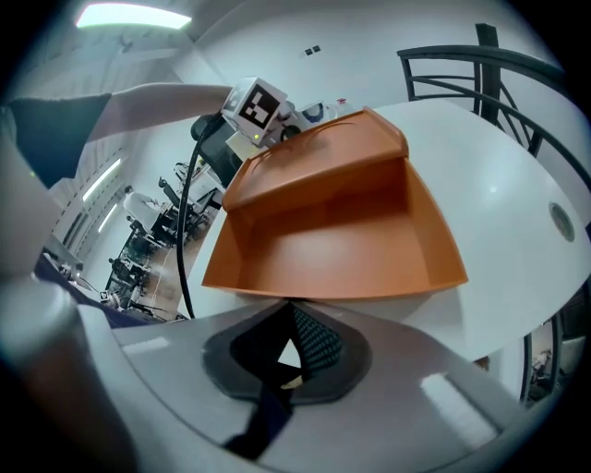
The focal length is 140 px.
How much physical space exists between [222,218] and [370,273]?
1.289 feet

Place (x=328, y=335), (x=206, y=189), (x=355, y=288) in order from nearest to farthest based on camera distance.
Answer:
(x=328, y=335), (x=355, y=288), (x=206, y=189)

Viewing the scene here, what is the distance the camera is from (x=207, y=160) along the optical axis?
109.1cm

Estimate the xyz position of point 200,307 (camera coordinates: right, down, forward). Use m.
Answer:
(-0.182, 0.144, 0.223)

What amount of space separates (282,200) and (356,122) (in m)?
0.167

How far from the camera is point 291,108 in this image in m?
0.200

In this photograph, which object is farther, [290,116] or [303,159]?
[290,116]

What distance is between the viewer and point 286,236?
0.204 meters

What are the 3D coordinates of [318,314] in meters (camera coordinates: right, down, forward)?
(0.015, 0.051, 0.080)

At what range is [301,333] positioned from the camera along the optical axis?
88 mm

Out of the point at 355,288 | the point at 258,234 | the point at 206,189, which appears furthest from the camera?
the point at 206,189

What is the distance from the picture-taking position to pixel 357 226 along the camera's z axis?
0.159 m

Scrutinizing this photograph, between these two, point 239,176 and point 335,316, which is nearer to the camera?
point 335,316

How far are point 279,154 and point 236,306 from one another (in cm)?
25.6

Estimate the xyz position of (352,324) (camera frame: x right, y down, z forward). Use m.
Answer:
(0.032, 0.050, 0.066)

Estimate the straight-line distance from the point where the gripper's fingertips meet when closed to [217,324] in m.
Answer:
0.057

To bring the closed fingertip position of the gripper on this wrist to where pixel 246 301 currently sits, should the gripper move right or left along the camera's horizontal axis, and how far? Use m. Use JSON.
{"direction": "left", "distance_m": 0.063}

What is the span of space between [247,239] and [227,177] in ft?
4.065

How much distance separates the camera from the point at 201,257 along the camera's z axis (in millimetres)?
319

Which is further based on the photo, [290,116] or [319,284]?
[290,116]

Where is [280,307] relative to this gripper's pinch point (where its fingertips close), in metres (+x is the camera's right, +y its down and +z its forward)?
(-0.003, -0.001, -0.016)

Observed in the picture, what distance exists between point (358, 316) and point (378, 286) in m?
0.074

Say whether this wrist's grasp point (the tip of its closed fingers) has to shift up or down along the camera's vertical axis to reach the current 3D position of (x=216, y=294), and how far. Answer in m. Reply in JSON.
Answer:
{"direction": "down", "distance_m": 0.057}

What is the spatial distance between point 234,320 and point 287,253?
12.5 centimetres

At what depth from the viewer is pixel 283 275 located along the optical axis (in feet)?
0.571

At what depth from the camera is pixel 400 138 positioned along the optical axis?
97mm

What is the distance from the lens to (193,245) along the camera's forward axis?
95.66 inches
